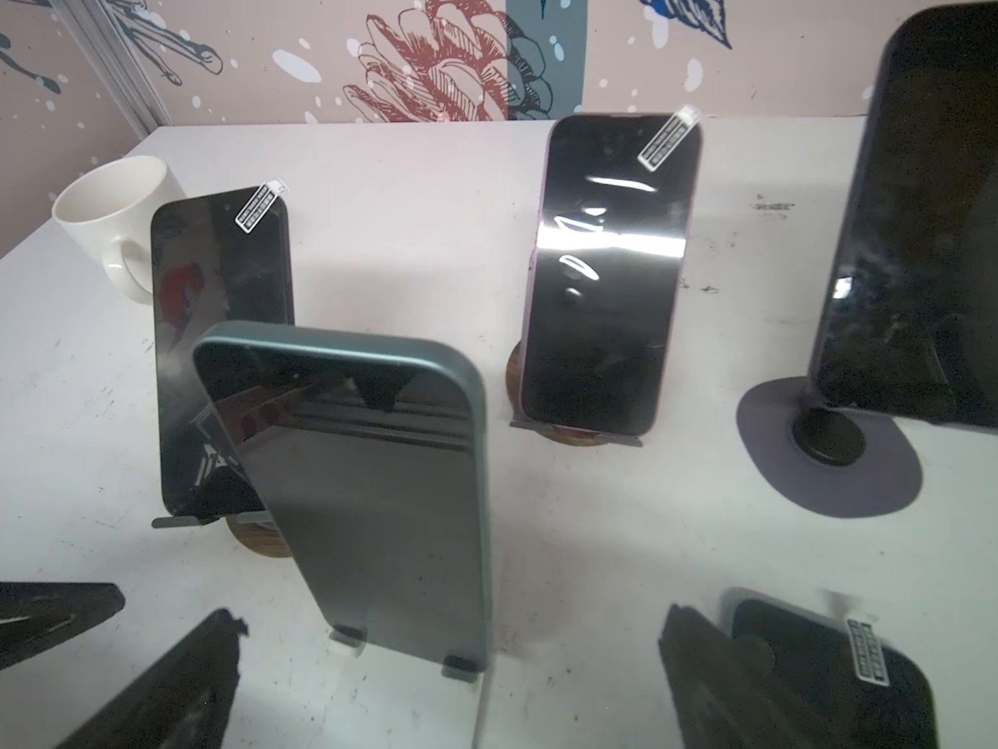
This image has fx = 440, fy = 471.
Q: If the image is rotated 180 degrees, which side of the black phone at pixel (618, 195) does the teal phone at pixel (351, 415) end up on: right or left?
A: Right.
Q: Dragging the dark phone at pixel (954, 265) to the right in the image: toward the centre or away from the centre?
A: Away from the centre.
Q: To find the black phone at pixel (618, 195) in the image after spotting the dark phone at pixel (954, 265), should I look left or right?
A: Left.
Q: If I tell someone to run a cable straight from the camera to one object, which needs less cable, the black phone at pixel (618, 195) or the teal phone at pixel (351, 415)?
A: The teal phone.
